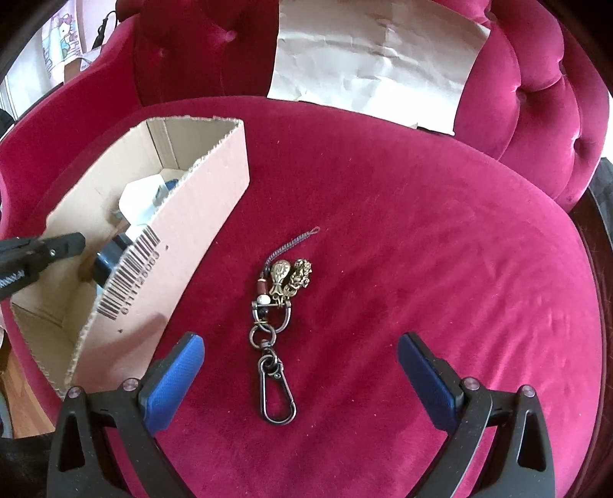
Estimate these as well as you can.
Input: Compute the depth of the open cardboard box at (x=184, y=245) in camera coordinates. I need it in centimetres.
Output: 14.0 centimetres
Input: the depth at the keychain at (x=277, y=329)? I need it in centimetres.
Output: 14.8 centimetres
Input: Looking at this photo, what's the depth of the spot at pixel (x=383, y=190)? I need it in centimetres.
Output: 20.7 centimetres
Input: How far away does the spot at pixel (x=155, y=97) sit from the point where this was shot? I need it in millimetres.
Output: 378 millimetres
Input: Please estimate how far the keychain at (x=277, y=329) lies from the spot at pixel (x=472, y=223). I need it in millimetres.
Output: 212 millimetres
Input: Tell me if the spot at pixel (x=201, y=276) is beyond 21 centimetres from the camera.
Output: No
